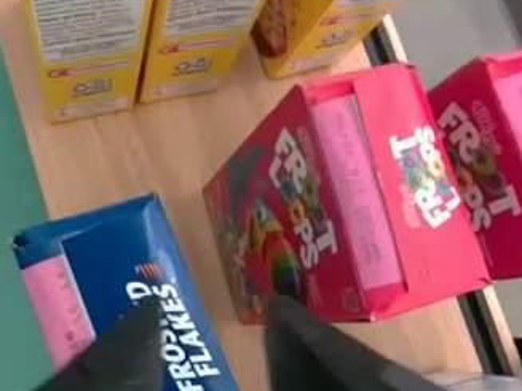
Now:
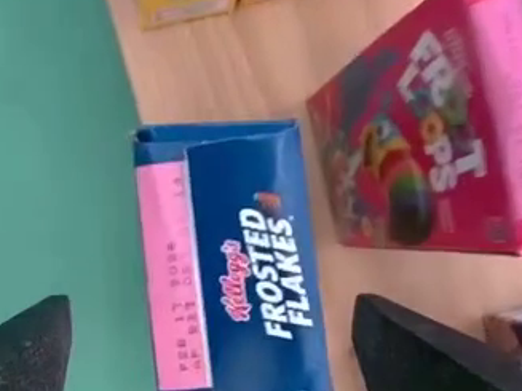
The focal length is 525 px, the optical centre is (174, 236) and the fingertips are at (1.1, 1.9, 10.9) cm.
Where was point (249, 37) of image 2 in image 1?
[148, 132]
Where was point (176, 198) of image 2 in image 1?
[63, 290]
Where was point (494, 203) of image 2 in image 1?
[346, 275]
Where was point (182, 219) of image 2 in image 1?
[73, 307]
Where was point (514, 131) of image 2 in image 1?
[355, 212]
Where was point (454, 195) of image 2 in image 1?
[318, 270]
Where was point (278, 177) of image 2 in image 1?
[152, 247]
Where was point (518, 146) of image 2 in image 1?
[358, 225]
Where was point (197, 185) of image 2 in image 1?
[79, 272]
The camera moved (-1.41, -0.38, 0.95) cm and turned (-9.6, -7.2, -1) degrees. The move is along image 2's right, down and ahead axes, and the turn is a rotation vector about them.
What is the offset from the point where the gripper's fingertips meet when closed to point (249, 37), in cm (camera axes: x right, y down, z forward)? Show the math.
Same point in image 1: (148, 132)
Lens distortion: small
With the camera's turn undone = (148, 132) rotated by (9.6, 7.2, 1) degrees = (217, 36)
Disparity in x = 217 - 249 = -32 px
Pixels from centre = 217 - 174 = 43 px
Depth = (focal length * move right - pixels from centre * move ahead) / disparity = (525 * (-1.41) - 43 * 0.95) / (-32) = (-740.25 - 40.85) / (-32) = -781.1 / (-32) = 24.4 cm
Right of the camera = (x - centre x) * depth / focal length = (249 - 174) * 24.4 / 525 = 3.5 cm
Down from the camera = (y - centre y) * depth / focal length = (37 - 236) * 24.4 / 525 = -9.2 cm
From the fingertips = (right, down, depth) - fingertips = (3.5, -9.2, 24.4) - (1.1, 1.9, 10.9) = (2.4, -11.1, 13.5) cm
If I closed now, would that point be between the fingertips? no
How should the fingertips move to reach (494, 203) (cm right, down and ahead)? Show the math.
Same point in image 1: (346, 275)
Lens distortion: small
With the camera's turn undone = (346, 275) rotated by (9.6, 7.2, 1) degrees = (423, 190)
Disparity in x = 423 - 494 = -71 px
Pixels from centre = 423 - 174 = 249 px
Depth = (focal length * move right - pixels from centre * move ahead) / disparity = (525 * (-1.41) - 249 * 0.95) / (-71) = (-740.25 - 236.55) / (-71) = -976.8 / (-71) = 13.8 cm
Right of the camera = (x - centre x) * depth / focal length = (494 - 174) * 13.8 / 525 = 8.4 cm
Down from the camera = (y - centre y) * depth / focal length = (203 - 236) * 13.8 / 525 = -0.9 cm
From the fingertips = (right, down, depth) - fingertips = (8.4, -0.9, 13.8) - (1.1, 1.9, 10.9) = (7.3, -2.8, 2.9) cm
If I closed now, would that point be between the fingertips? no
